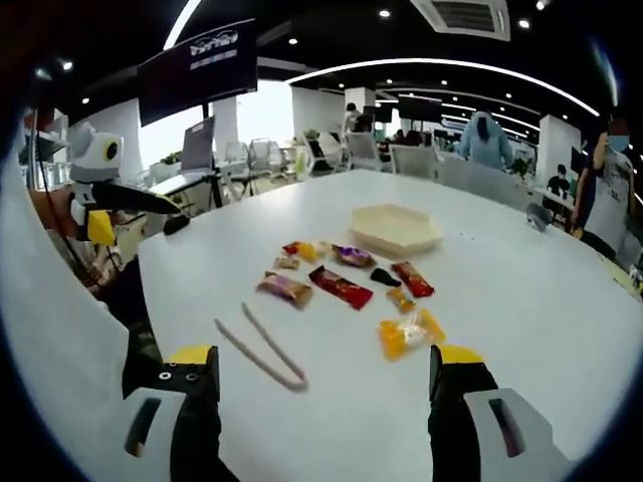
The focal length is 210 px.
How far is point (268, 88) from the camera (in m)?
4.049
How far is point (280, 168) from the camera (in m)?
4.217
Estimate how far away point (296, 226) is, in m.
0.500
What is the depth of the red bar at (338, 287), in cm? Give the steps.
Actual span ~ 9.4 cm
Edge pixels: (310, 273), (367, 302)
Span in the image = sqrt((367 - 310)**2 + (302 - 273)**2) = 64 px
Distance from the camera = focal length * actual span / span in the image = 210 * 9.4 / 64 = 30.8 cm
